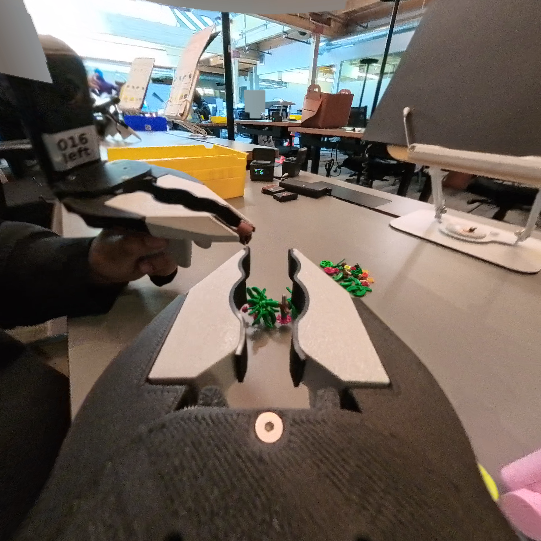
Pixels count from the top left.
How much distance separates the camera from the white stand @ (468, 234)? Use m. approximately 0.407 meters
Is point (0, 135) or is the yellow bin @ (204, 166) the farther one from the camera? point (0, 135)
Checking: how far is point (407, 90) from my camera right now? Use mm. approximately 418 millimeters
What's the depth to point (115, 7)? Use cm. approximately 418.6 centimeters
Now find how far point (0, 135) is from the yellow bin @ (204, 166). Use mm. approximately 1296 millimeters
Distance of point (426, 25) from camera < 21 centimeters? no
